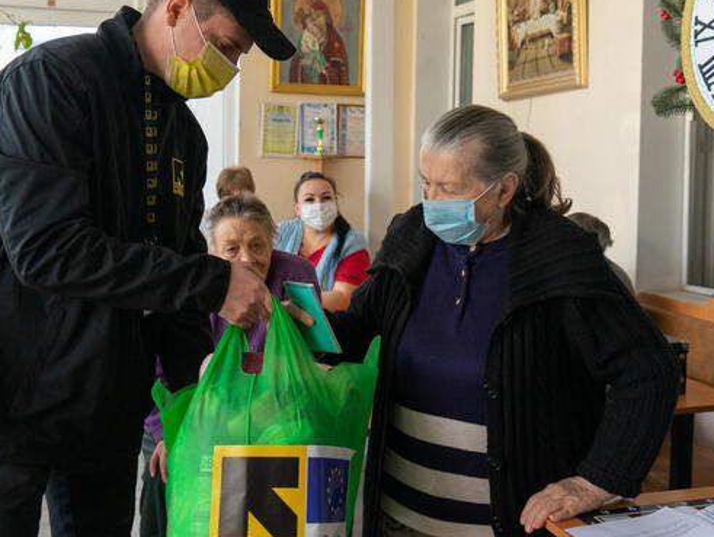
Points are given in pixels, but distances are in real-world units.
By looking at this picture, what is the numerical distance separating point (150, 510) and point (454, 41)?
419 cm

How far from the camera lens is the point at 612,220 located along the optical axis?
4093 millimetres

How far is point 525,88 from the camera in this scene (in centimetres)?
476

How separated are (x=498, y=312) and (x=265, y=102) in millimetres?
5444

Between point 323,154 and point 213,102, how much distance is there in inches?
51.6

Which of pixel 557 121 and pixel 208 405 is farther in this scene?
pixel 557 121

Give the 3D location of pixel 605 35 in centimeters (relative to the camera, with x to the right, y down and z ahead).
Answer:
(115, -107, 406)

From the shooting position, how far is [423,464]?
5.64 feet

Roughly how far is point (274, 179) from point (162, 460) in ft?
15.7

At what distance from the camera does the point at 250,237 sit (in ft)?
8.60

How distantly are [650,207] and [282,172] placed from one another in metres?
3.65

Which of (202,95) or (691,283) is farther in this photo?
(691,283)

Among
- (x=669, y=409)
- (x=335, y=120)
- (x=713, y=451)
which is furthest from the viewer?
(x=335, y=120)

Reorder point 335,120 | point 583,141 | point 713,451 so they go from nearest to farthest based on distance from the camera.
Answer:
point 713,451 < point 583,141 < point 335,120

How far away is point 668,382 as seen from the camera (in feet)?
5.05

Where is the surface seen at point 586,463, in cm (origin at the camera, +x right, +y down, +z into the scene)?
(40, 34, 155)

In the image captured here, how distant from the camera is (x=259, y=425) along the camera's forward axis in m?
1.51

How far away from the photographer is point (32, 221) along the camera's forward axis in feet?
4.86

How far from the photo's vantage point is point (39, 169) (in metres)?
1.49

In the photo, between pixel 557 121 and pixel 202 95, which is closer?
pixel 202 95

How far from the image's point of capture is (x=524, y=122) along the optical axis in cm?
487

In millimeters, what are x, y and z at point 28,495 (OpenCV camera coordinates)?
(-581, 401, 1590)

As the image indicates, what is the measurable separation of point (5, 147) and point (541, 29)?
358 centimetres
